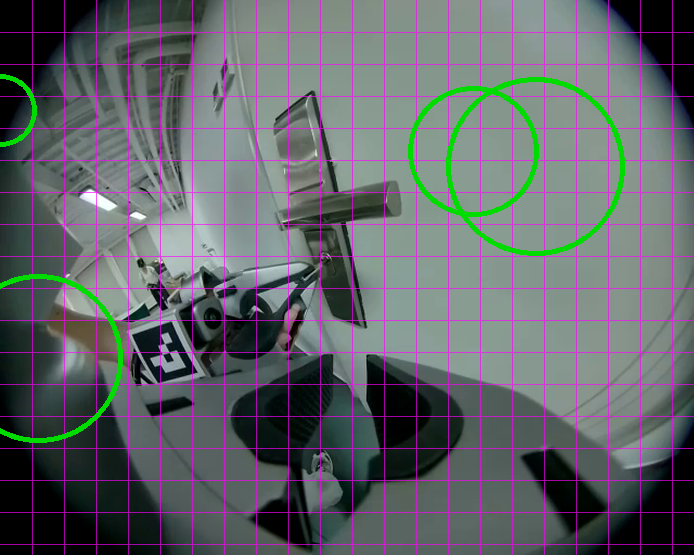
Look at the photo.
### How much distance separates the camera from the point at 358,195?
9.1 centimetres

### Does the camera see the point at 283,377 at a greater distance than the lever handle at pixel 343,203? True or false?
false

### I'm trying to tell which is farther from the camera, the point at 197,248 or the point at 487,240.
the point at 197,248

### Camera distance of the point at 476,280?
13.3 centimetres

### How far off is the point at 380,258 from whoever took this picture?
18.9 centimetres

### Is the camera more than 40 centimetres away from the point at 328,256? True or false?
false

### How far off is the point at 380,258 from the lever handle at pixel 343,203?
10.3 centimetres

